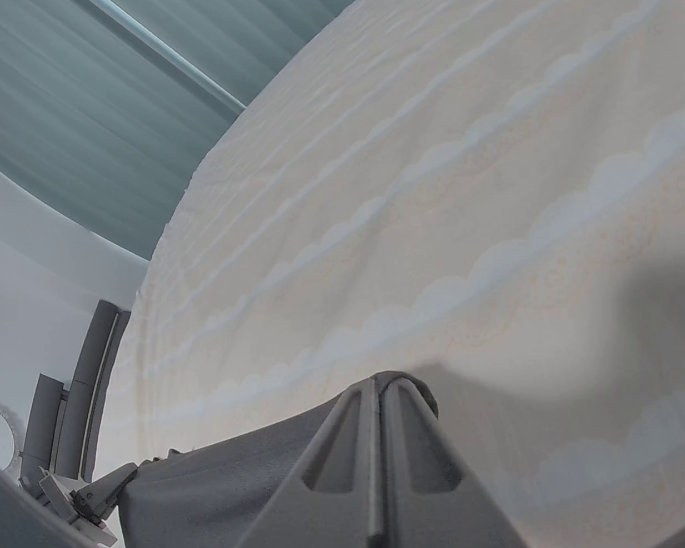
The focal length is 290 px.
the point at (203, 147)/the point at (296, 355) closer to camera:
the point at (296, 355)
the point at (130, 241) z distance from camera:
78 inches
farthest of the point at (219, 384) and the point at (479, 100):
the point at (219, 384)
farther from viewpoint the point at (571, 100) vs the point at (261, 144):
the point at (261, 144)
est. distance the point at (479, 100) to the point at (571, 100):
2 inches
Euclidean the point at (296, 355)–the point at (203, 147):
67 inches
